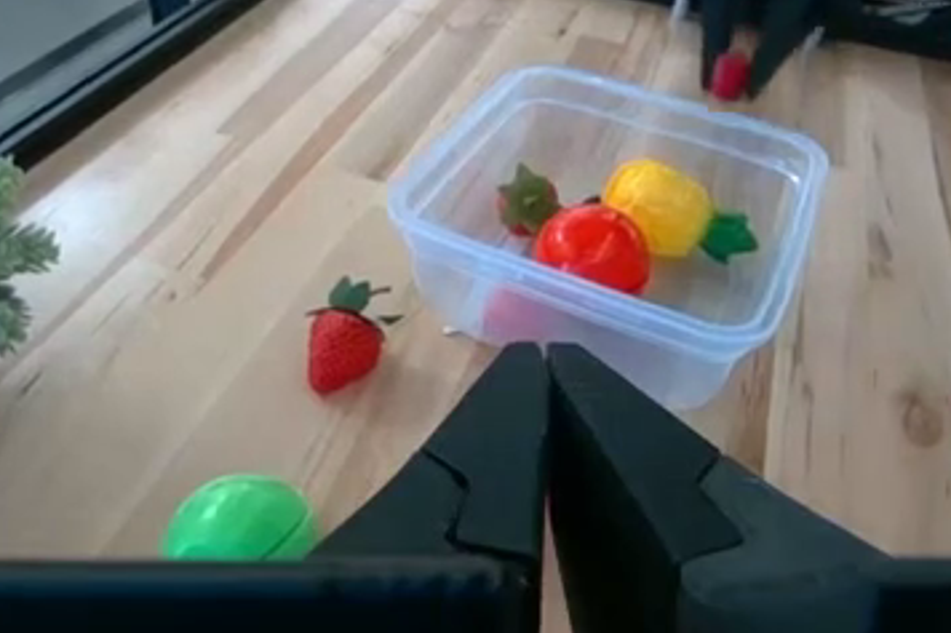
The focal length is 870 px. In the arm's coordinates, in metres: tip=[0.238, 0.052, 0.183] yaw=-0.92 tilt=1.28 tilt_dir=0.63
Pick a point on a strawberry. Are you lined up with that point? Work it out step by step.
Strawberry: at (345, 340)
Spot straight below the gripper: below the image
Error right in the image: about -0.056 m
Error up in the image: about 0.190 m
Image right, in the arm's axes = (cos(yaw), sin(yaw)) = (cos(-0.92), sin(-0.92)) = (0.606, -0.796)
Image up, in the arm's axes = (-sin(yaw), cos(yaw)) = (0.796, 0.606)
Move = error right * image right + error up * image up = -0.056 * (0.606, -0.796) + 0.190 * (0.796, 0.606) = (0.117, 0.160) m
Target = tip + move = (0.238, 0.052) + (0.117, 0.160) = (0.355, 0.212) m
Length of the move = sqrt(0.117^2 + 0.160^2) = 0.198 m
Lined up (within 0.02 m)? 0.198 >= 0.02, so no
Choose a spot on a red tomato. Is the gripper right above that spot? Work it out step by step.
Red tomato: at (589, 244)
Spot straight below the gripper: below the image
Error right in the image: about 0.047 m
Error up in the image: about 0.233 m
Image right, in the arm's axes = (cos(yaw), sin(yaw)) = (cos(-0.92), sin(-0.92)) = (0.606, -0.796)
Image up, in the arm's axes = (-sin(yaw), cos(yaw)) = (0.796, 0.606)
Move = error right * image right + error up * image up = 0.047 * (0.606, -0.796) + 0.233 * (0.796, 0.606) = (0.214, 0.104) m
Target = tip + move = (0.238, 0.052) + (0.214, 0.104) = (0.452, 0.156) m
Length of the move = sqrt(0.214^2 + 0.104^2) = 0.238 m
Lined up (within 0.02 m)? 0.238 >= 0.02, so no
